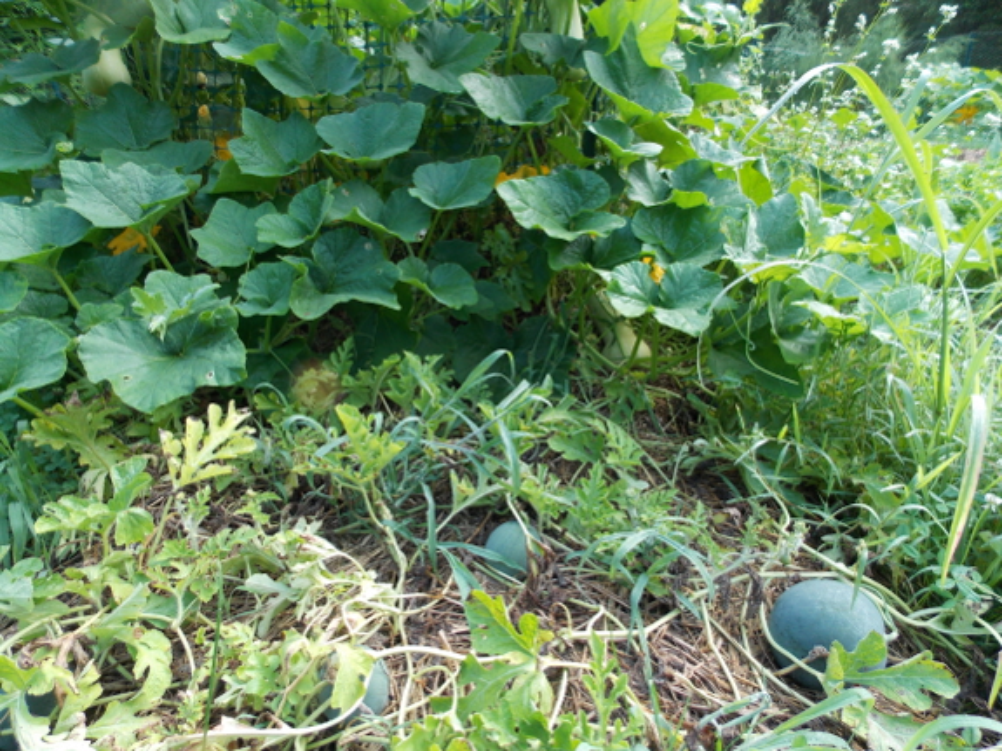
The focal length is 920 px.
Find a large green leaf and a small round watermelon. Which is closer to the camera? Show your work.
Large green leaf: pixel (164, 358), depth: about 182.1 cm
Small round watermelon: pixel (821, 622), depth: about 156.2 cm
Compare the depths: 156.2 < 182.1
Closer: small round watermelon
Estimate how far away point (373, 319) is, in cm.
217.6
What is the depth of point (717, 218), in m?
2.055
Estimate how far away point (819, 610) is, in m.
1.574
